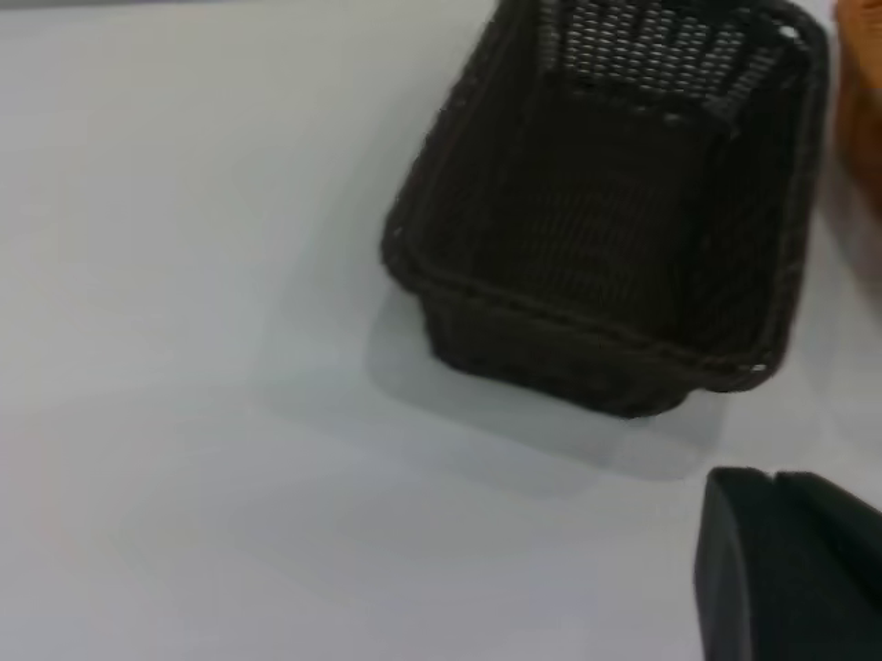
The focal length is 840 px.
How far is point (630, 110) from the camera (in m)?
0.611
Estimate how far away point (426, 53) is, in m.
0.653
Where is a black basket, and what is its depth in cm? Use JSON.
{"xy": [607, 233], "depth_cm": 54.6}
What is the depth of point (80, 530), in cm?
42.8
